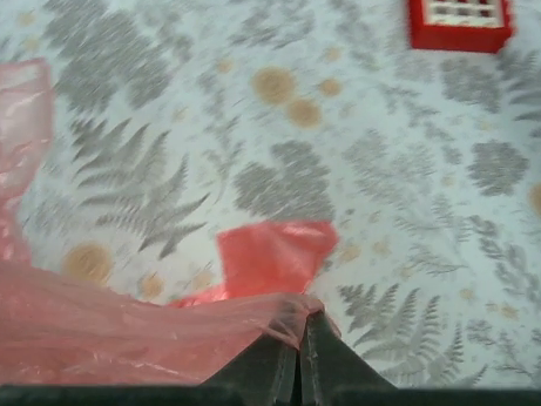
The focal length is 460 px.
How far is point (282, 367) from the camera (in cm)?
8.9
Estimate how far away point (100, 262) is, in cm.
39.0
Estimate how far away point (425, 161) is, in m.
0.440
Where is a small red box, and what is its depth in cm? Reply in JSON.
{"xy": [459, 13], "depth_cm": 44.5}
